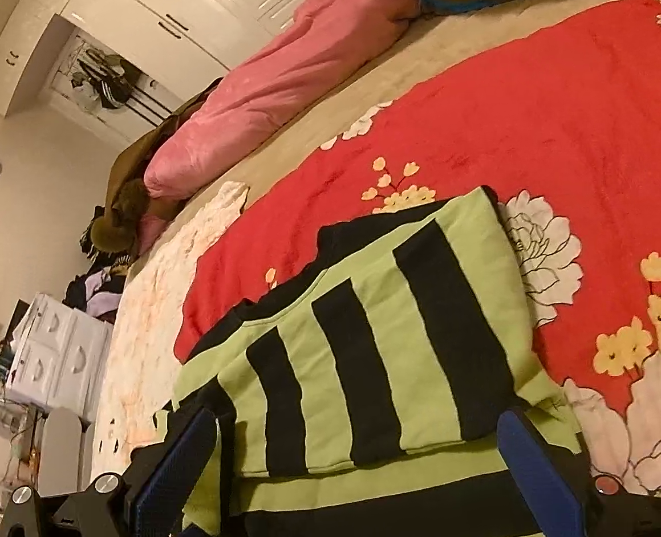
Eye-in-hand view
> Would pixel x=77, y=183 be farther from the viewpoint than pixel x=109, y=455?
yes
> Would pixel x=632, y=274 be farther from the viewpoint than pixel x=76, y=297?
no
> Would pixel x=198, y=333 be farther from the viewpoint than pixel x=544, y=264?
yes
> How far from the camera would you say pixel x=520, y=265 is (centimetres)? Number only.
22
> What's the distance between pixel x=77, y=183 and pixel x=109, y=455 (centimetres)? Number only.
263
